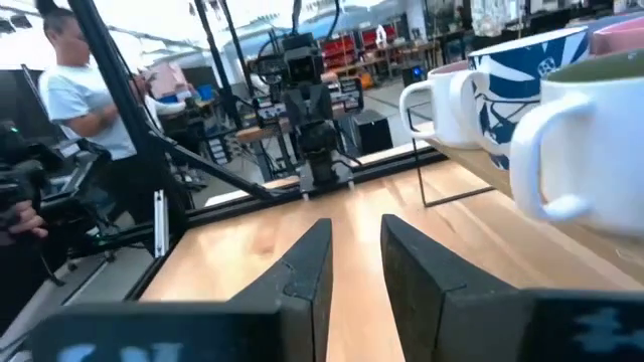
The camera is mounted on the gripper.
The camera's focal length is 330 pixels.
Tell me which of the spot at (x=249, y=314) and the spot at (x=283, y=49) sits nearer to the lens. Answer in a sentence. It looks like the spot at (x=249, y=314) is nearer.
Let me know the depth of the spot at (x=439, y=42). Answer in a sentence. The spot at (x=439, y=42) sits about 434.1 centimeters away.
Given the spot at (x=558, y=94) and the spot at (x=94, y=26), return the one farther from the camera. Answer in a sentence. The spot at (x=94, y=26) is the more distant one.
What depth would a depth sensor at the camera report for the spot at (x=221, y=204)? Tell me briefly. 81.0 centimeters from the camera.
Camera distance of the spot at (x=493, y=248)? Answer in a sentence. I'd say 42.7 centimeters.
Distance between the spot at (x=493, y=248) and the spot at (x=249, y=314) please
Tell me briefly. roughly 46.1 centimeters
